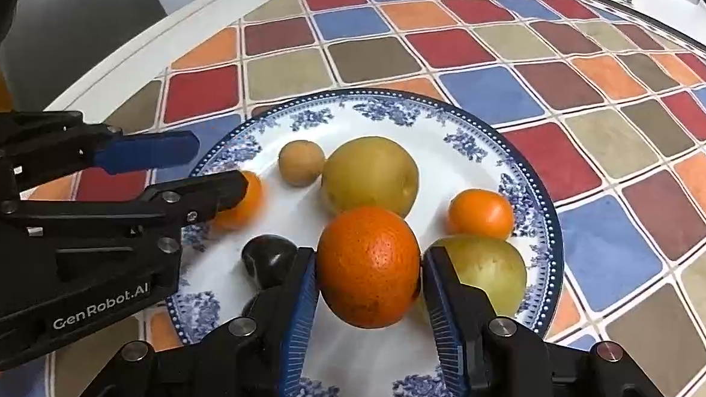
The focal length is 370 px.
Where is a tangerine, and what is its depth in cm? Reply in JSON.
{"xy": [367, 258], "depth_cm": 10.5}
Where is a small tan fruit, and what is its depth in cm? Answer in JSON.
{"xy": [300, 158], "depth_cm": 21.0}
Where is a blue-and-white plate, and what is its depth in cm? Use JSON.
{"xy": [370, 385], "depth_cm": 13.9}
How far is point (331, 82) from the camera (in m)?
0.298
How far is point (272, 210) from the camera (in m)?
0.209
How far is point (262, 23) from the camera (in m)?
0.375
